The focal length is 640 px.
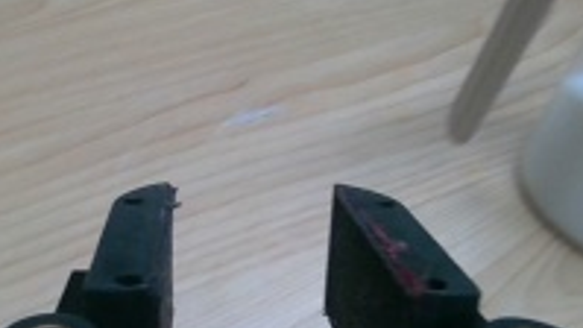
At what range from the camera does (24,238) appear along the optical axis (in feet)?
0.576

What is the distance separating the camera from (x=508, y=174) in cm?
23.8

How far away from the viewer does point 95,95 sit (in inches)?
9.15

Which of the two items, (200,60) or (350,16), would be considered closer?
(200,60)

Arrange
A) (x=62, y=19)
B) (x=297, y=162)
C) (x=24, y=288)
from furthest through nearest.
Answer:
(x=62, y=19)
(x=297, y=162)
(x=24, y=288)

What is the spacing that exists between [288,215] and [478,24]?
0.169 meters

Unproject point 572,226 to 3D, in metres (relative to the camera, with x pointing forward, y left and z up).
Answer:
(0.213, -0.086, -0.020)

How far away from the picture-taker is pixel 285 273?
0.607 feet

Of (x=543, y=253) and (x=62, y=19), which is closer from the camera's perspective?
(x=543, y=253)

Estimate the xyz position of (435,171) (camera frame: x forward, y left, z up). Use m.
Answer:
(0.233, -0.049, -0.003)

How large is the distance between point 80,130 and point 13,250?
58mm

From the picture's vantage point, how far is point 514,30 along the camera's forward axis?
7.37 inches

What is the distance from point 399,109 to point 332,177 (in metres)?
0.052

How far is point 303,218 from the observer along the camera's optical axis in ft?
0.668

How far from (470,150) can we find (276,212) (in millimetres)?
83

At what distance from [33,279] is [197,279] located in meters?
0.046

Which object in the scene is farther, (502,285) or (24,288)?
(502,285)

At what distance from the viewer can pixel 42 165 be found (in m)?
0.200

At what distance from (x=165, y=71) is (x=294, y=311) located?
0.392 ft

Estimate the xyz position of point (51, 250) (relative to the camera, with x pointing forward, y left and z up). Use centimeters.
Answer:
(17.5, 6.9, -2.5)

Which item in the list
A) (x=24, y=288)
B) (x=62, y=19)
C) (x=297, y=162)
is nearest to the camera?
(x=24, y=288)

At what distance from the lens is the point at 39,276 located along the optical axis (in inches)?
6.57

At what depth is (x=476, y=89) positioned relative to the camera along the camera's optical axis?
0.200 m
